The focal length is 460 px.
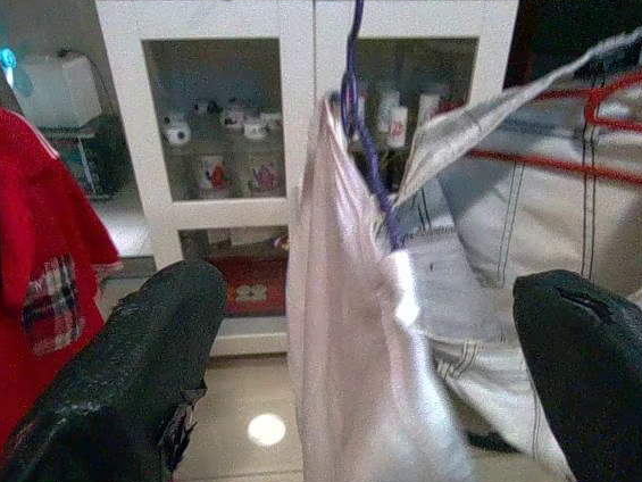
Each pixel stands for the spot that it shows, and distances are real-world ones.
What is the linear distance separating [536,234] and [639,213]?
7.6 centimetres

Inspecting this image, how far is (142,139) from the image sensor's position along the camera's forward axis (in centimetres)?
84.9

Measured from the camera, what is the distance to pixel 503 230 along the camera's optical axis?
408 mm

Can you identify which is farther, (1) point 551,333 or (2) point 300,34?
(2) point 300,34

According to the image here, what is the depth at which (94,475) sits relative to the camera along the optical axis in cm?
5.9

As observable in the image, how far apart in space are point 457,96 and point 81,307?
75.5cm

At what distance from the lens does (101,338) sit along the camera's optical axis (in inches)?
2.69

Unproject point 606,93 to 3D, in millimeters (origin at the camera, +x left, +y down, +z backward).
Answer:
(-199, -103, -320)

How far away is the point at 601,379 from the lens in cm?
7.0

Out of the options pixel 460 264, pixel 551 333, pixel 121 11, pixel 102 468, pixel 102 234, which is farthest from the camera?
pixel 121 11

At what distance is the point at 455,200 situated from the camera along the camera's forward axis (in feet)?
1.380

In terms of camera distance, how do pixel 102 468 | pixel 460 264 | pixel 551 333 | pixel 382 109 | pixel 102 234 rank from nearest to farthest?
pixel 102 468, pixel 551 333, pixel 460 264, pixel 102 234, pixel 382 109

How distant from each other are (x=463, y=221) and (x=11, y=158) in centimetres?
40.1

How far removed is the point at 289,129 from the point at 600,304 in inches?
32.44

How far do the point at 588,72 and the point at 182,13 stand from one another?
25.80 inches

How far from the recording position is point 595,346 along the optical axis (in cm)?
7.2

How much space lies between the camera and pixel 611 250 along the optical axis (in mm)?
360

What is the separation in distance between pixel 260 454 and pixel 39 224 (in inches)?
27.85

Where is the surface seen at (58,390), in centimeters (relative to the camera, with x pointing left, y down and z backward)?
(3.4, 2.0, -6.0)

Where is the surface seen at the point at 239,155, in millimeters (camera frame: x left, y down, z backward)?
(167, -173, -947)

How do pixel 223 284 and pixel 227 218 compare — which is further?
pixel 227 218

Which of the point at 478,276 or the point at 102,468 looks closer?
the point at 102,468

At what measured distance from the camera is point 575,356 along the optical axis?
7.7 cm
